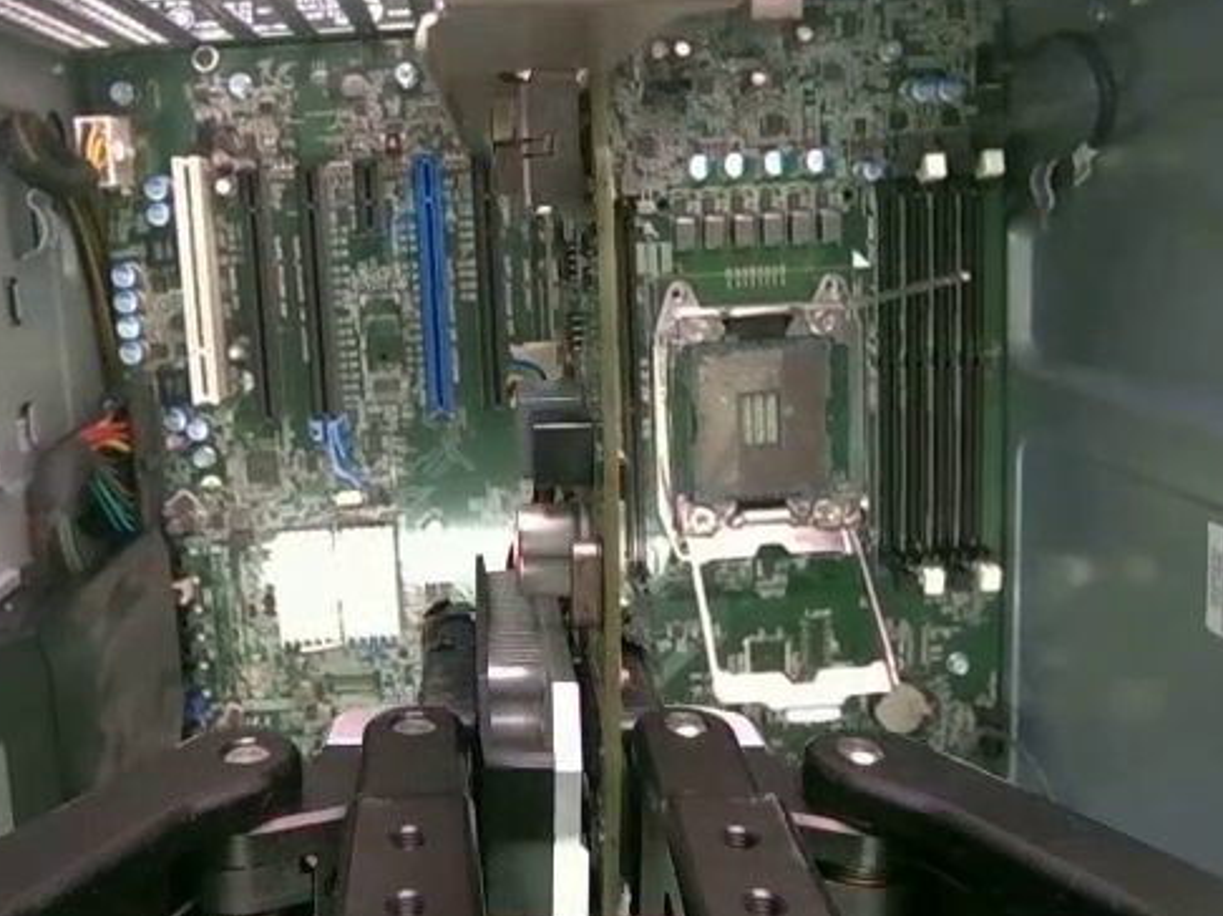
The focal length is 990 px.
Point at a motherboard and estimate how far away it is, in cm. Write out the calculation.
Pixel: (346, 315)
Edges: (123, 352), (1001, 348)
Span in pixels = sqrt((1001 - 123)^2 + (352 - 348)^2) = 878 px
Actual span ≈ 31.6 cm
Depth = focal length * actual span / span in pixels = 990 * 31.6 / 878 = 35.6 cm
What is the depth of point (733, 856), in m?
0.08
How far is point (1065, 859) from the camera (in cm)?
8.2
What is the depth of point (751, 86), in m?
0.35
